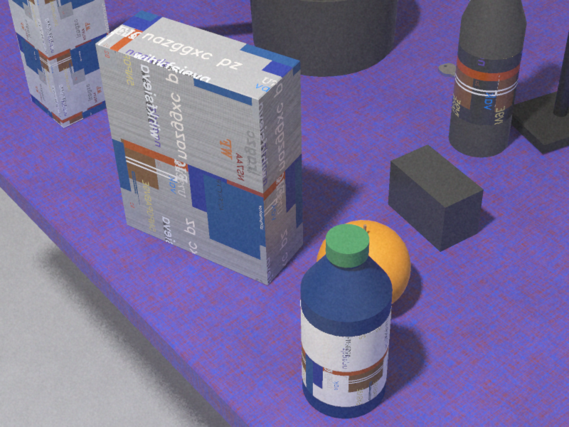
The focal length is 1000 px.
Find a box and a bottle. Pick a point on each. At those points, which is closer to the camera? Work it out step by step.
Box: at (206, 141), depth: about 79.9 cm
Bottle: at (345, 327), depth: about 69.3 cm
Comparison: 69.3 < 79.9
Closer: bottle
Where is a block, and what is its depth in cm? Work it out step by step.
Pixel: (434, 197)
Opposite edges: (394, 159), (476, 234)
Apparent size = sqrt((476 - 394)^2 + (234 - 159)^2) = 111 px
Physical size: about 10.1 cm
Distance from the camera = focal length * physical size / apparent size = 1000 * 10.1 / 111 = 91.0 cm
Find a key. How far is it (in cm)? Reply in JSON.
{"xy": [447, 70], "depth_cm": 110.5}
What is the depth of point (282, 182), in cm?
82.3
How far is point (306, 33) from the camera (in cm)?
107.2
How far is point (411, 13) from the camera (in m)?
1.20
